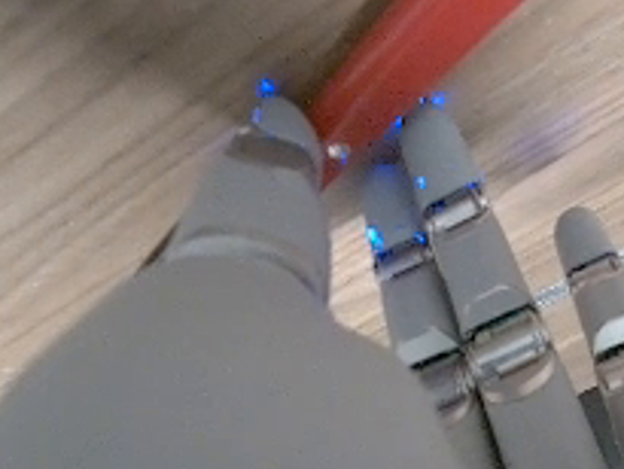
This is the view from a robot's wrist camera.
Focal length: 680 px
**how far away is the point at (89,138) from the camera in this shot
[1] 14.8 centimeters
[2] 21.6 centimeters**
1

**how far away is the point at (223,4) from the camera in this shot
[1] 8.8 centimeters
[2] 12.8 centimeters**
2

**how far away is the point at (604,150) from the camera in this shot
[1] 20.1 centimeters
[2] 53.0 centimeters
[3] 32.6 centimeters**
1

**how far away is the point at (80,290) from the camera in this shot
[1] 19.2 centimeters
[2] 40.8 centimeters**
1

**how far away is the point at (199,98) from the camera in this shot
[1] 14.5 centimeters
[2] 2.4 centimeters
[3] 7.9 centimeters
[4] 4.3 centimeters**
1

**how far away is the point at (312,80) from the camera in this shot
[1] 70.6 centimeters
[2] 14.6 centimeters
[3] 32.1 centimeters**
2

